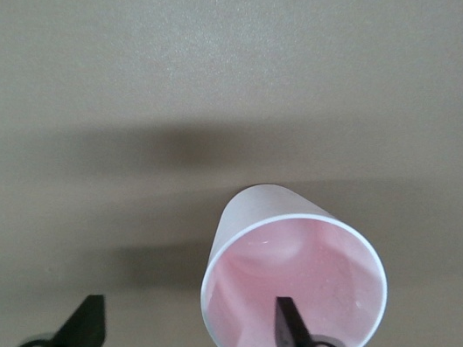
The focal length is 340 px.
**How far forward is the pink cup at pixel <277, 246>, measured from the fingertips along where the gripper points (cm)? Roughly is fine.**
5 cm

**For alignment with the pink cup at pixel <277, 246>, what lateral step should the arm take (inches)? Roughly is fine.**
right: 2 in

